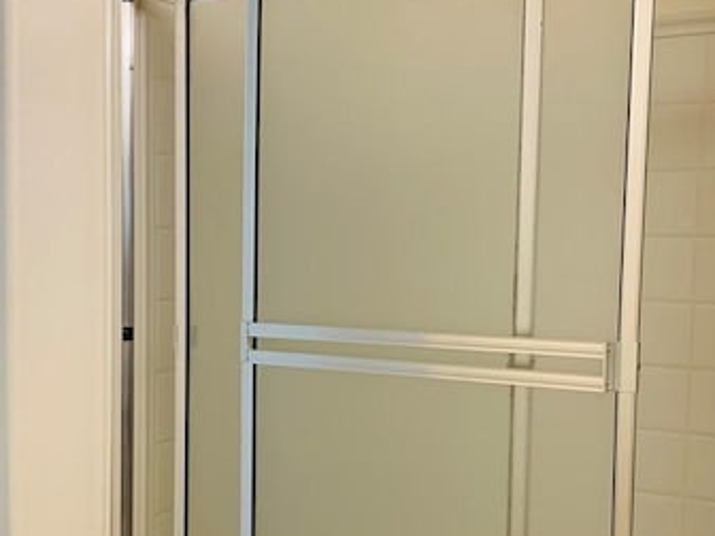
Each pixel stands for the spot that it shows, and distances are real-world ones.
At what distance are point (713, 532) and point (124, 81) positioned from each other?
1734 mm

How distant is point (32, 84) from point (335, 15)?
58 cm

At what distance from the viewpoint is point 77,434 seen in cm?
210

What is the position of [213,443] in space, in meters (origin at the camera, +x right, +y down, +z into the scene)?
(-0.30, 0.37, 2.23)

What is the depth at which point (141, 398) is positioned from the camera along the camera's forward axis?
2.23 m

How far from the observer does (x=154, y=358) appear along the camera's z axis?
89.5 inches

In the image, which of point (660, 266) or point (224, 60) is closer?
point (224, 60)

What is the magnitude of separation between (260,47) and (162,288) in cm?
54

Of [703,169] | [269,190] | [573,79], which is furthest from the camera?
[703,169]

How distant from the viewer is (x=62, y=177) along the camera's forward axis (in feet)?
6.75

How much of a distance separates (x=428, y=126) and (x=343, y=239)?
0.27 m

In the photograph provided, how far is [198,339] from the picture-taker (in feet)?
7.40

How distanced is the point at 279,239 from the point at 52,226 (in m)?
0.44

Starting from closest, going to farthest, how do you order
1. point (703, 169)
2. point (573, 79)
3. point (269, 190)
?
point (573, 79)
point (269, 190)
point (703, 169)

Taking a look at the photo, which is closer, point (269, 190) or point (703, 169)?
point (269, 190)

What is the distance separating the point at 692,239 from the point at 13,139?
160 centimetres

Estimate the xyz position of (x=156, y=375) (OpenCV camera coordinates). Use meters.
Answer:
(-0.43, 0.23, 2.28)

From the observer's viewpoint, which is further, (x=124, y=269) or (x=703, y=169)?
(x=703, y=169)

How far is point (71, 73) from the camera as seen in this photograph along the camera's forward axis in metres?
2.08

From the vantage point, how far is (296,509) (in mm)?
2108

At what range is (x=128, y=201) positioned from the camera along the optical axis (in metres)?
2.18

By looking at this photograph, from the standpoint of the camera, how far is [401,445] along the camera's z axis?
2011mm

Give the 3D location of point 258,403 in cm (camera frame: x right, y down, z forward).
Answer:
(-20, 27, 214)
